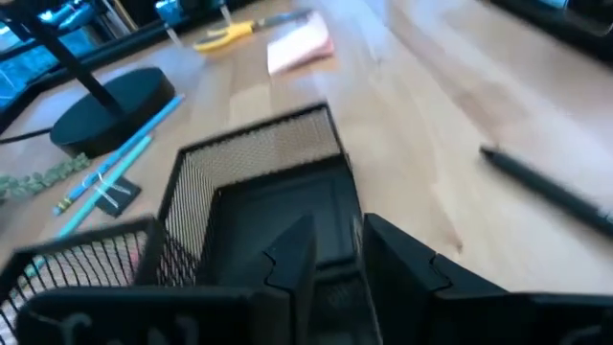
Q: Is the spot at pixel 454,134 less than 0.5 metres away from where the picture was taken? Write 1 for yes and 0 for no.
A: 1
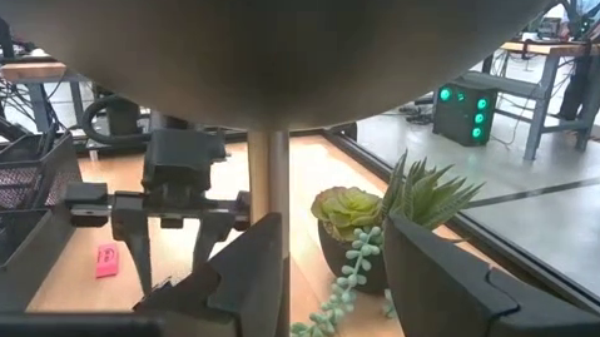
Q: Is the spot at pixel 530,93 less than 6 metres away from where the picture was taken? Write 1 for yes and 0 for no.
A: 1
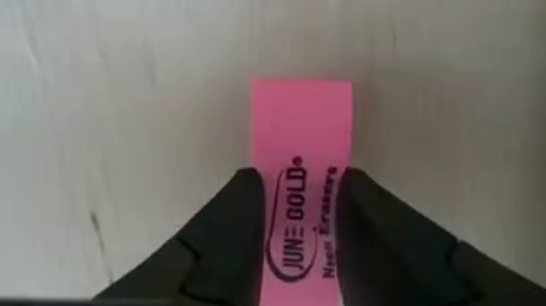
Q: Is the spot at pixel 477,281 less than 0.12 metres away from where the picture was taken? Write 1 for yes and 0 for no.
A: 1
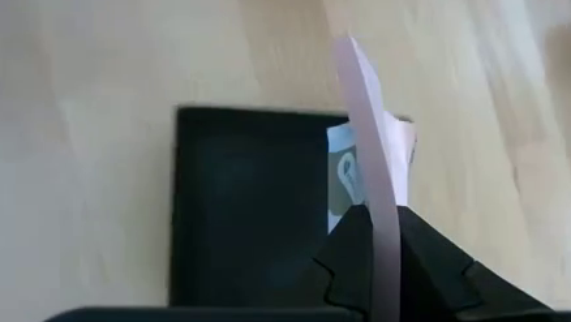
Q: Is the spot at pixel 402,237 less than 0.1 metres away from where the picture was taken? Write 1 for yes and 0 for no.
A: 1
